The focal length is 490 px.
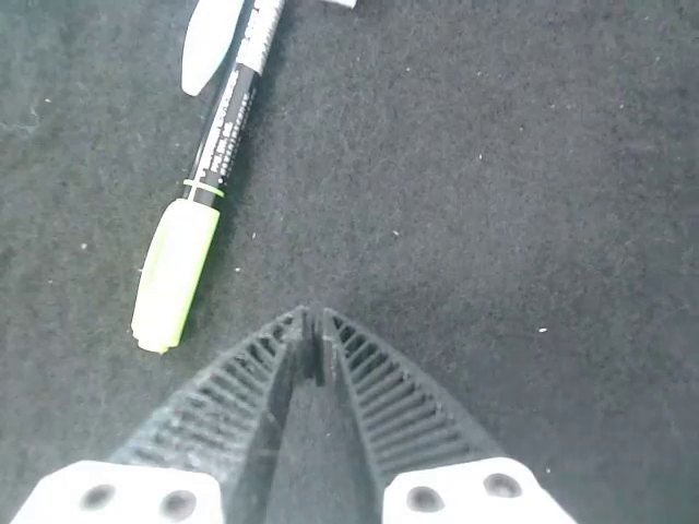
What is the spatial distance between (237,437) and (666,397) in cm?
11.2

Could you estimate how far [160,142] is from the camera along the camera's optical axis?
14.6 cm

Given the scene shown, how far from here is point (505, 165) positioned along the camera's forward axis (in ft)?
0.450

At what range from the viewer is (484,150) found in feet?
0.452

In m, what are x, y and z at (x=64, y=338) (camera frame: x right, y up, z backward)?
(-0.081, -0.023, -0.144)

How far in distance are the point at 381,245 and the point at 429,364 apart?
3.5 cm

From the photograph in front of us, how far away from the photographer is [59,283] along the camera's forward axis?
146 millimetres

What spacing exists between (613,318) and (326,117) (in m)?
0.096

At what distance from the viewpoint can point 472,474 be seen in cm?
7.7

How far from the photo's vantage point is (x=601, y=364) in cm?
13.2

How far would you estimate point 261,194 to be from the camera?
14.2cm

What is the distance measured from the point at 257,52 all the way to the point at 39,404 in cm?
11.9

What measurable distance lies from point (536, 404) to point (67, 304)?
13.5cm

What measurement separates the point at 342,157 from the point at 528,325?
0.069 m

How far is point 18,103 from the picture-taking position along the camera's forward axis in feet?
0.491

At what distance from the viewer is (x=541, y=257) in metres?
0.135

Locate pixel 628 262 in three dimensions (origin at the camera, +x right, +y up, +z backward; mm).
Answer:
(76, -1, -133)

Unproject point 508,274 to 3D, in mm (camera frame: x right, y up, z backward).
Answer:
(45, -4, -135)
